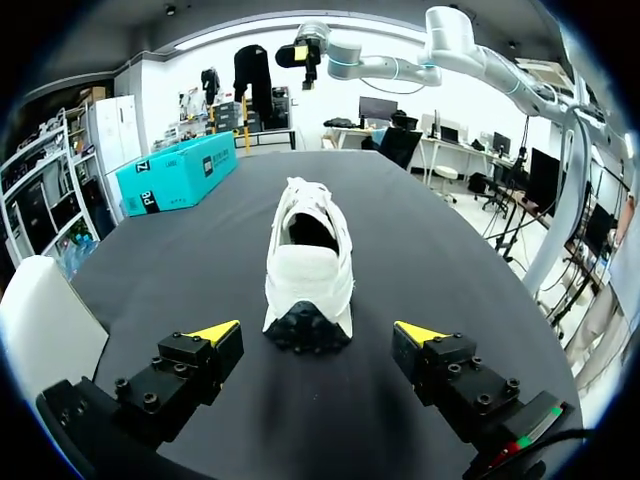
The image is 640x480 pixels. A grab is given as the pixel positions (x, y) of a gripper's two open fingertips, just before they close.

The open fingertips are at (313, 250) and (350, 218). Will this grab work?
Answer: Yes

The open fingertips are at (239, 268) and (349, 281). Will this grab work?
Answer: No

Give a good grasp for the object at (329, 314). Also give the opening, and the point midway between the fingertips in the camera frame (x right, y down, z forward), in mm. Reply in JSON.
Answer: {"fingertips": [[267, 235], [354, 234]], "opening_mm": 90, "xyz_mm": [-8, -10, 213]}

